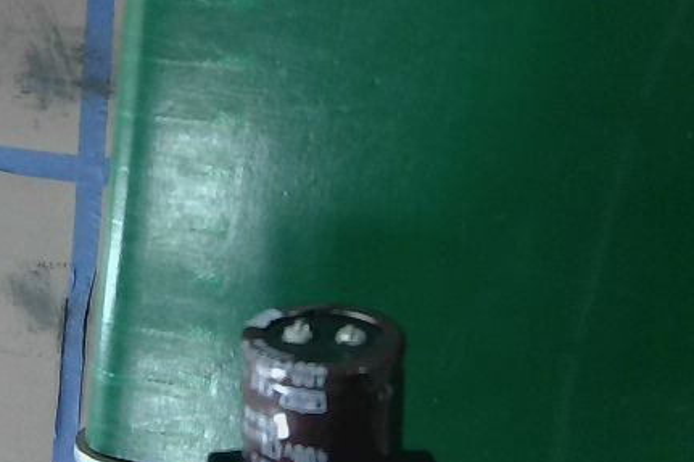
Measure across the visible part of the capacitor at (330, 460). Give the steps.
Real size ≈ 2.8 cm
Endpoints: (243, 460), (395, 460)
Apparent size = 395 − 243 = 152 px
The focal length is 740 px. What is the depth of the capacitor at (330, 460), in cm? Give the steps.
Distance from the camera = focal length × real size ÷ apparent size = 740 × 2.8 ÷ 152 = 13.6 cm
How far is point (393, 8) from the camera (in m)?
0.19
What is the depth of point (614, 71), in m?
0.18
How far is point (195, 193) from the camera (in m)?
0.20
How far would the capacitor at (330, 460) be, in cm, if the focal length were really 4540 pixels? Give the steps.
Distance from the camera = focal length × real size ÷ apparent size = 4540 × 2.8 ÷ 152 = 83.6 cm
